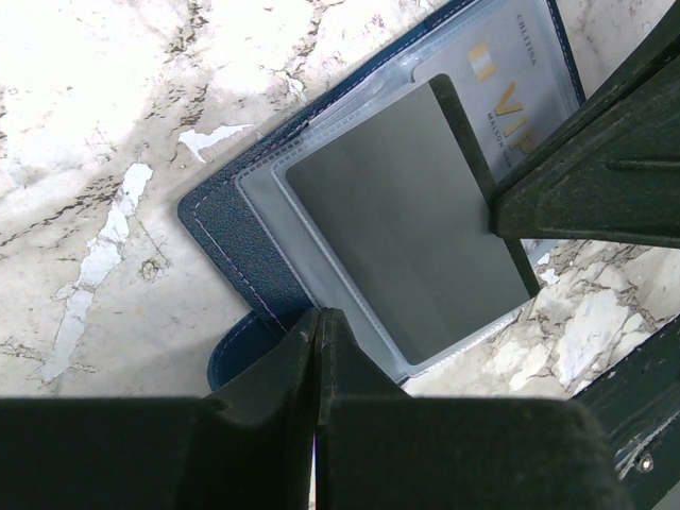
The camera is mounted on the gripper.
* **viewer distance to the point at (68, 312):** 122 millimeters.
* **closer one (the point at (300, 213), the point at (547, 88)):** The point at (300, 213).
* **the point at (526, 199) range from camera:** 138 millimeters.
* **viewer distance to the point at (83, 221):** 120 millimeters.
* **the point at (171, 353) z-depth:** 137 millimeters.
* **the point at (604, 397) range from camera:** 254 millimeters.
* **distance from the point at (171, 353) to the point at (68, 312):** 30 millimeters.
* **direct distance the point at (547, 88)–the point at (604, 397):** 178 millimeters.
